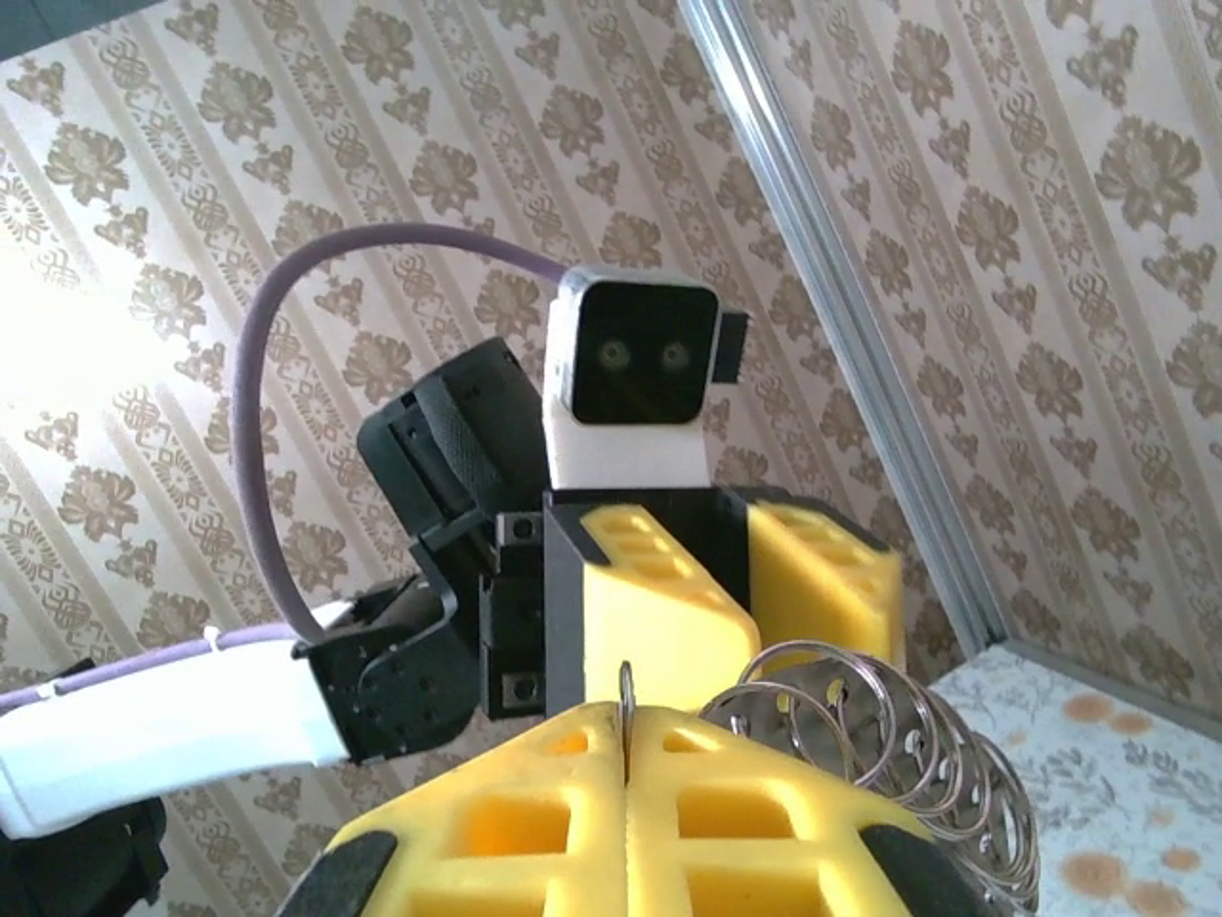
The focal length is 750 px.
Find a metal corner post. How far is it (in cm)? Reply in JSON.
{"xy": [718, 27], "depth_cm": 75.2}
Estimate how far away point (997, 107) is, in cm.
53.1
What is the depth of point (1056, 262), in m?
0.548
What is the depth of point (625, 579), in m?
0.152
